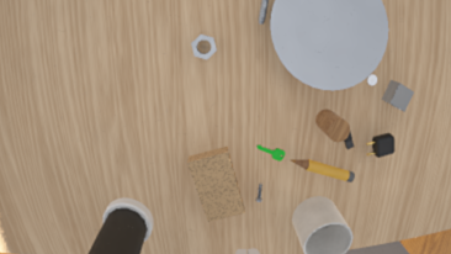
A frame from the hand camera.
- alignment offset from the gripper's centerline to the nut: 3 centimeters left; 6 centimeters up
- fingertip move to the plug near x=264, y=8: 5 centimeters right; 12 centimeters up; 34 centimeters forward
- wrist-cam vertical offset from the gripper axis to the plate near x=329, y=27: 10 centimeters up
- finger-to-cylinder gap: 33 centimeters
